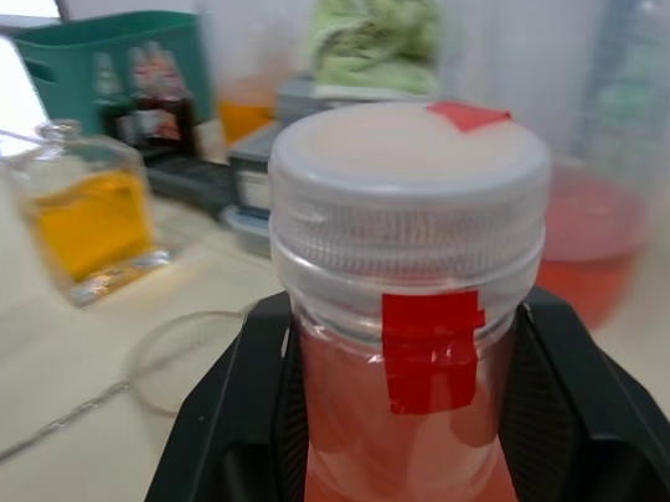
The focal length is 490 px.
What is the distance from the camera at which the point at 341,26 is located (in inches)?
16.79

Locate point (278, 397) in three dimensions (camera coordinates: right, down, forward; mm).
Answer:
(-7, 18, 60)

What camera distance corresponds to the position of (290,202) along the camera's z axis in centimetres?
6.3

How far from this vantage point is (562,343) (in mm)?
65

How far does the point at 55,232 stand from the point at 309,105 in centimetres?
23.3

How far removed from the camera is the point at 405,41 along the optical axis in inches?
16.82

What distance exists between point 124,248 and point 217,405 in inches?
15.67

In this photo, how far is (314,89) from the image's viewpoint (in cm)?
44.3

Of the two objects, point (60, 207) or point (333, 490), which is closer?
point (333, 490)

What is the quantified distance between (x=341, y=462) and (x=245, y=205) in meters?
0.401

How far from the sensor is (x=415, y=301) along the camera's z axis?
0.061 metres

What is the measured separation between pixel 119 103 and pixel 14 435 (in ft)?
1.345

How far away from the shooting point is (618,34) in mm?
239

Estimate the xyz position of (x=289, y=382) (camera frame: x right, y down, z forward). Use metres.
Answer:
(-0.006, 0.017, 0.064)

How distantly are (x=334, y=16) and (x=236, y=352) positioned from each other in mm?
439

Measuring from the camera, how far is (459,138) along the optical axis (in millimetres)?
70

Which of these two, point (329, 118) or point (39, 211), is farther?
point (39, 211)

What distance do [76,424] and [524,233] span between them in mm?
333

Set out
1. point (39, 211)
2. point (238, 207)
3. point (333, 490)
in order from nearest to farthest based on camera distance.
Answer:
point (333, 490) < point (39, 211) < point (238, 207)

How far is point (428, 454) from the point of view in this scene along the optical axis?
0.249 feet

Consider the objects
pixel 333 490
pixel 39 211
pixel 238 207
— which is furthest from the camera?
pixel 238 207

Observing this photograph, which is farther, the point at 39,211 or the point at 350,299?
the point at 39,211

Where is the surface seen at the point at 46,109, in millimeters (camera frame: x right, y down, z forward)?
(-395, -194, 678)
